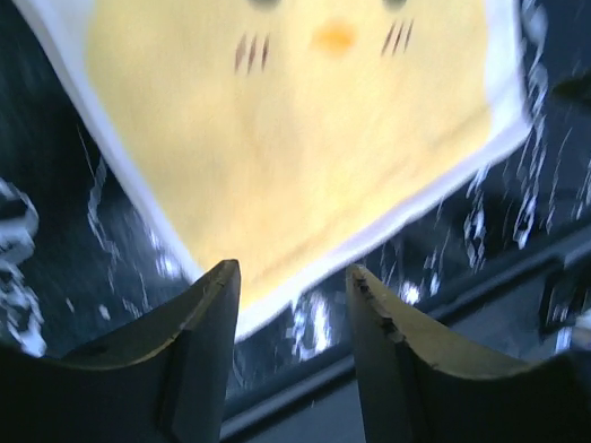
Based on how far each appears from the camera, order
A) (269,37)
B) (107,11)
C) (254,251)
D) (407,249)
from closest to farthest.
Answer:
(107,11)
(269,37)
(254,251)
(407,249)

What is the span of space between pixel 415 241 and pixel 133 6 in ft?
0.703

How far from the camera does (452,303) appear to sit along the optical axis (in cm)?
34.7

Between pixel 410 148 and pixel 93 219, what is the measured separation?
0.172 metres

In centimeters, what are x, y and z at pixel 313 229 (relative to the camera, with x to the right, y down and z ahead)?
(1.0, 0.5, 23.5)

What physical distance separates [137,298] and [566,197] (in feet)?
1.196

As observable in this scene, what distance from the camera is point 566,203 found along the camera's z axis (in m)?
0.387

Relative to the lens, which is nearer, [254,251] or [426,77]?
[254,251]

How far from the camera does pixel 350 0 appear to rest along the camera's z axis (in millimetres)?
204

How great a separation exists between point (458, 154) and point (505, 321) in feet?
0.624

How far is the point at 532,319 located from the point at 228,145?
36.0cm

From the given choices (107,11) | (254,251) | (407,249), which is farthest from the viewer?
(407,249)

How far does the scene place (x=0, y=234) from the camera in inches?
6.56

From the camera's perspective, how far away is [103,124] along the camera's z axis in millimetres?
173

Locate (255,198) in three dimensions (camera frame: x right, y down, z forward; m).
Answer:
(-0.019, -0.011, 0.212)

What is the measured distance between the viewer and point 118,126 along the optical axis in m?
0.175

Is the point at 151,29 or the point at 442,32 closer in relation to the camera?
the point at 151,29

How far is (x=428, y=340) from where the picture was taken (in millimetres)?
82

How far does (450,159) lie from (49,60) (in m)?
0.223

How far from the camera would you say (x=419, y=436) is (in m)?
0.065

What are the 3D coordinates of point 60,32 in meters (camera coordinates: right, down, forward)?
(-0.084, -0.068, 0.156)

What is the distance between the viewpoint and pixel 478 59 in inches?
10.47
